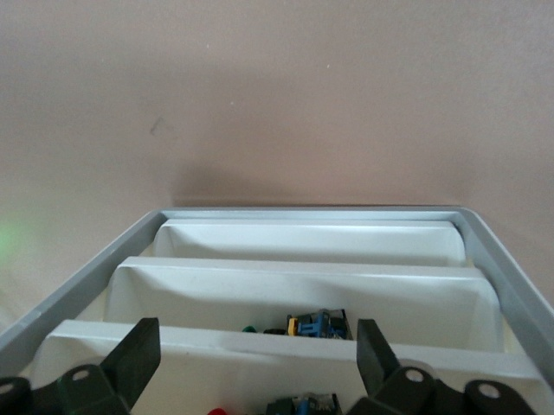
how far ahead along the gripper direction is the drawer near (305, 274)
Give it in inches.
2.4 inches in the pointing direction.
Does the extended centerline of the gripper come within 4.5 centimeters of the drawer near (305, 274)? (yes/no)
yes
